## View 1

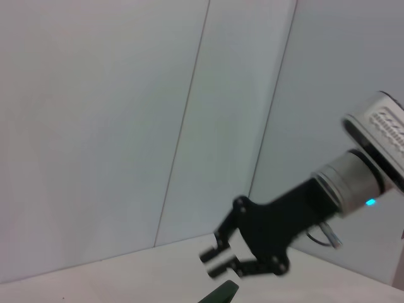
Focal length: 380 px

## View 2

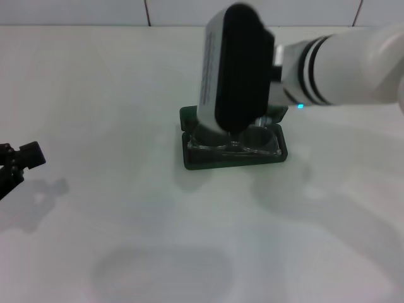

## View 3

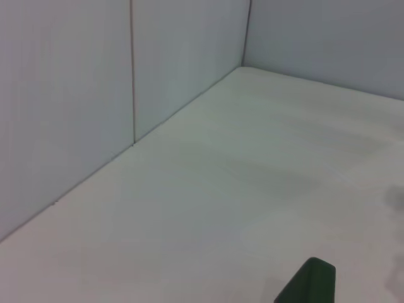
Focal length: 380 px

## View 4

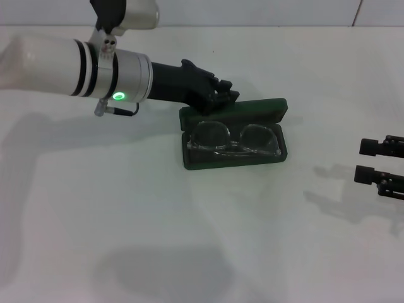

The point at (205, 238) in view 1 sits 91.3 cm from the camera.
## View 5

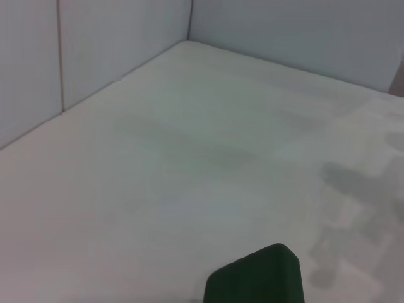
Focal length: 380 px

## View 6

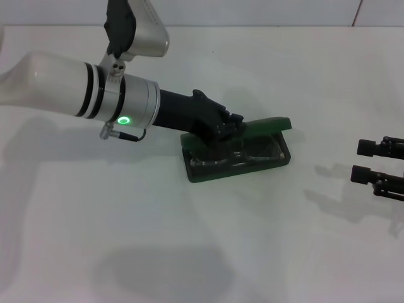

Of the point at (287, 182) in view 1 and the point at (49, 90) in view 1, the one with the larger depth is the point at (287, 182) in view 1.
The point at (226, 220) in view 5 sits 35.3 cm from the camera.
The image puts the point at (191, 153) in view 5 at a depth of 43.6 cm.
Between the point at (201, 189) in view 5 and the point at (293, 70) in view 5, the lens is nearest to the point at (201, 189) in view 5.
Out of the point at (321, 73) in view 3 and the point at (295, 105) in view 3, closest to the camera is the point at (295, 105) in view 3.
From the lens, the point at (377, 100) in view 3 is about 69.2 cm away.
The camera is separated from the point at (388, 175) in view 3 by 48.2 cm.
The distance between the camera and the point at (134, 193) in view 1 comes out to 68.7 cm.
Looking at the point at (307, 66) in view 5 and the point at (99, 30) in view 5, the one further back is the point at (307, 66) in view 5.
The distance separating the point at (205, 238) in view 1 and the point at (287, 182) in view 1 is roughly 28.8 cm.
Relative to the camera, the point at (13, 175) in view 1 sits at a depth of 48.7 cm.
